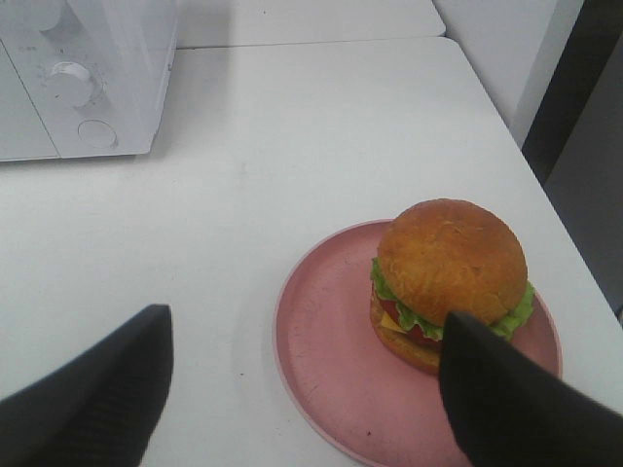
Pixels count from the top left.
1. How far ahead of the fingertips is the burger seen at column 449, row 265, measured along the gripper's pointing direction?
0.176 metres
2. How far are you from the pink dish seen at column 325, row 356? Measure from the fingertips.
0.254 metres
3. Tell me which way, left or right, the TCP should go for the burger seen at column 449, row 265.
right
